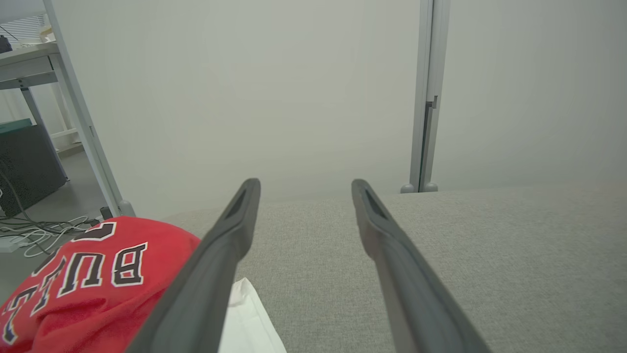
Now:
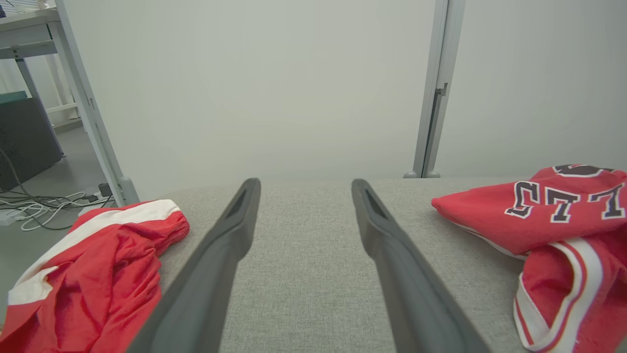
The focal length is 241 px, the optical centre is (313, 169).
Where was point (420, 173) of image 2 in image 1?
[417, 186]
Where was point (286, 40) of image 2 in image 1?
[277, 62]
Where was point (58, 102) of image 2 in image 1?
[62, 127]
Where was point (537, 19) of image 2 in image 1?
[522, 28]
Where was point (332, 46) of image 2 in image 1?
[321, 65]
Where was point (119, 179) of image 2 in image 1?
[119, 202]
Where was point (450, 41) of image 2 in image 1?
[437, 55]
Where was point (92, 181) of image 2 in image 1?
[95, 205]
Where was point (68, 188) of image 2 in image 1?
[72, 212]
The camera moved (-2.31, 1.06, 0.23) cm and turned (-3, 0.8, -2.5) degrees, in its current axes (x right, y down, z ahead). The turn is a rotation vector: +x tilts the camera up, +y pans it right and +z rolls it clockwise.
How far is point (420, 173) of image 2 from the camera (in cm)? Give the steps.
Match in image 1: (417, 186)
Lens distortion: small
Without the rotation = (417, 186) rotated by (3, -0.8, 2.5) degrees = (412, 178)
Shift in x = 412 − 420 = -8 px, too small to triangulate
Depth by eye ≈ 74.7 cm
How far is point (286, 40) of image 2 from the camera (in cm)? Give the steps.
Match in image 1: (277, 62)
Lens distortion: small
Without the rotation = (277, 62) rotated by (3, -0.8, 2.5) degrees = (278, 45)
Shift in x = 278 − 286 = -8 px, too small to triangulate
Depth by eye ≈ 61.3 cm
